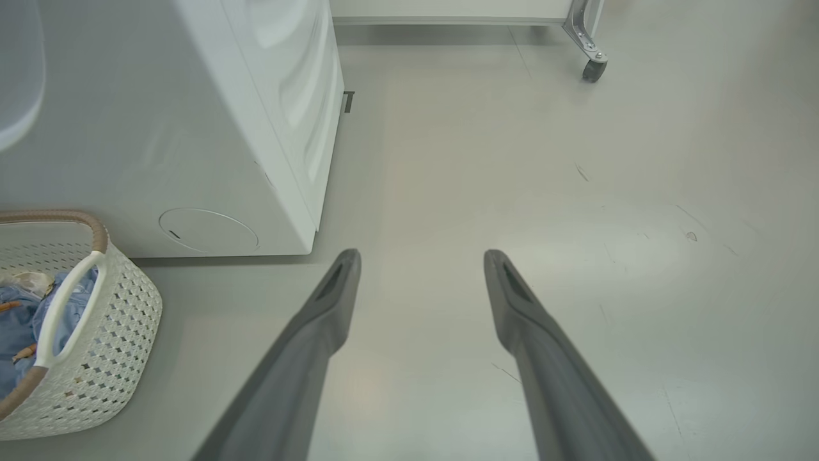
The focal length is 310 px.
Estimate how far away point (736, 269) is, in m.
0.437
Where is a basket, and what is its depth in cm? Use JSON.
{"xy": [72, 392], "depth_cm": 27.2}
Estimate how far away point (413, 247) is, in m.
0.466
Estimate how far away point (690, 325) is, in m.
0.395
